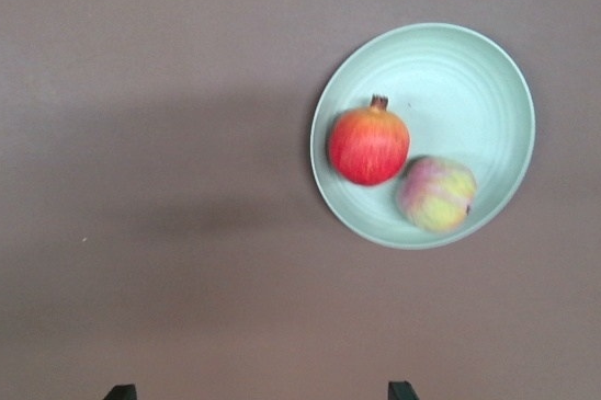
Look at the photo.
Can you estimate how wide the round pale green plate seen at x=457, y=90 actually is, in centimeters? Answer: Maybe 22.3 centimeters.
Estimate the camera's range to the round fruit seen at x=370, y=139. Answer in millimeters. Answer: Somewhere near 385 millimeters.
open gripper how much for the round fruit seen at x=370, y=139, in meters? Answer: I'd estimate 0.076 meters.
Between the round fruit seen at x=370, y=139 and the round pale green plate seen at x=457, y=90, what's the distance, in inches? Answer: Roughly 4.8 inches in a straight line.
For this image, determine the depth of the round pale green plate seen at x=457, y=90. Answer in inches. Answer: 16.8 inches.
